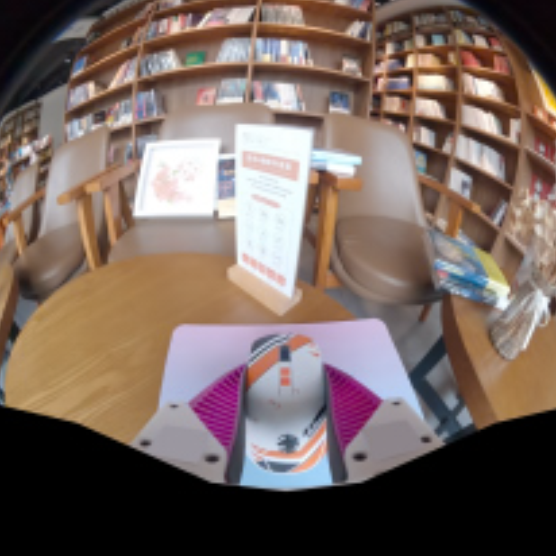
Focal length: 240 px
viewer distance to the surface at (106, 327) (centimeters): 24.2
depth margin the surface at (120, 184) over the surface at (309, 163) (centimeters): 61.3
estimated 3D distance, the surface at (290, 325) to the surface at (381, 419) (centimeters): 19.5
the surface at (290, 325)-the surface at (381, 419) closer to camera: surface at (381, 419)
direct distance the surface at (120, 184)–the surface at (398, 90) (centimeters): 320.9
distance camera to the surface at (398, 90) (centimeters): 196.3
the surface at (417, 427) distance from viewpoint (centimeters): 6.9
